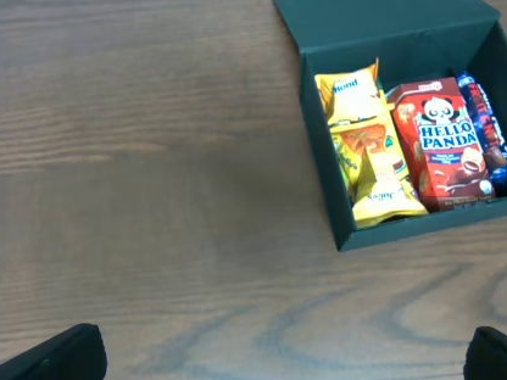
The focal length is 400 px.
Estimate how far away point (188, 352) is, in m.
0.369
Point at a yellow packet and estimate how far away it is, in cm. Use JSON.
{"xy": [354, 104], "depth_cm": 37.4}
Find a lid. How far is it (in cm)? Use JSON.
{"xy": [334, 16], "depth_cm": 40.6}
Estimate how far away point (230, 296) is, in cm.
38.3
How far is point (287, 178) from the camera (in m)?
0.419
